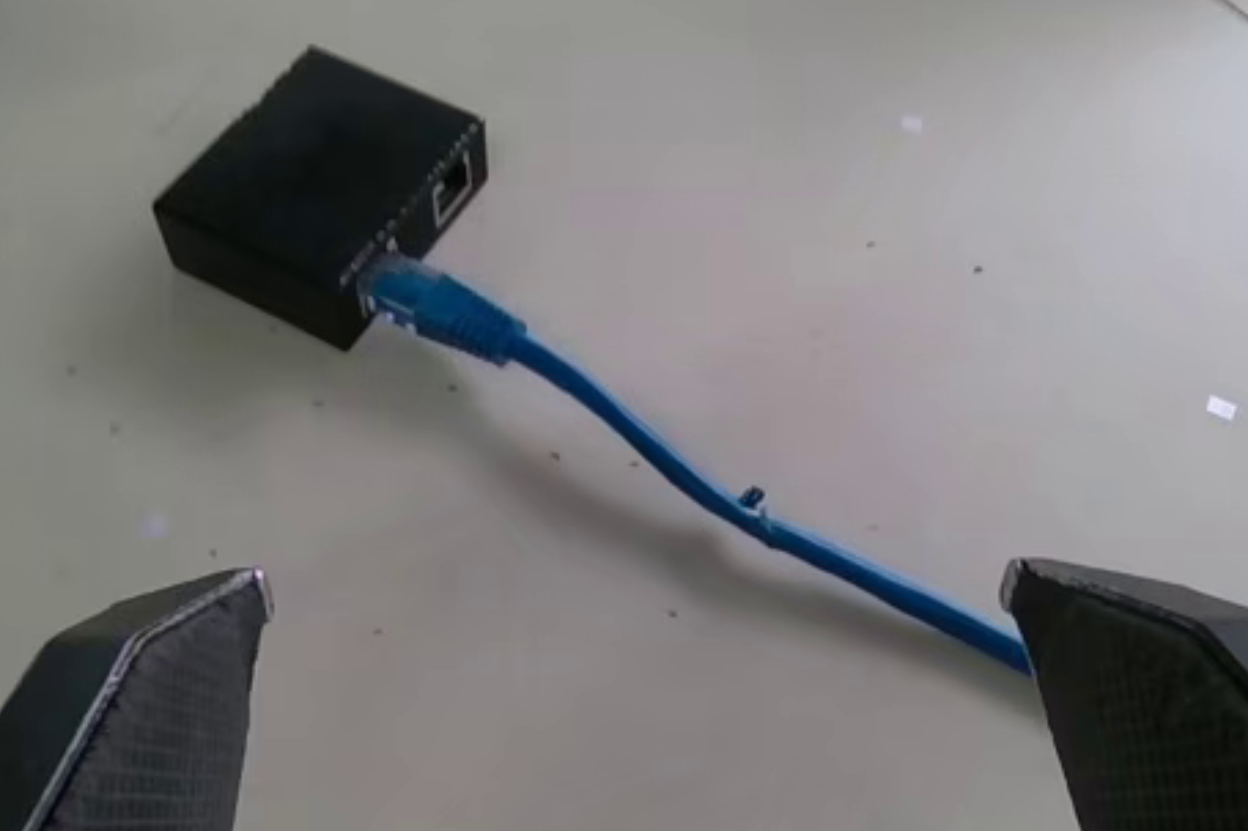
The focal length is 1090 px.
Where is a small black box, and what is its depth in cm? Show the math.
Location: (346, 165)
Endpoints: (238, 294), (405, 87)
Apparent span = sqrt((405 - 238)**2 + (294 - 87)**2) = 266 px
True span ~ 5.7 cm
Distance = focal length * true span / apparent span = 1090 * 5.7 / 266 = 23.4 cm
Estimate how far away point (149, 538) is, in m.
0.19
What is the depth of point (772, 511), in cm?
20.1
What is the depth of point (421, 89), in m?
0.25
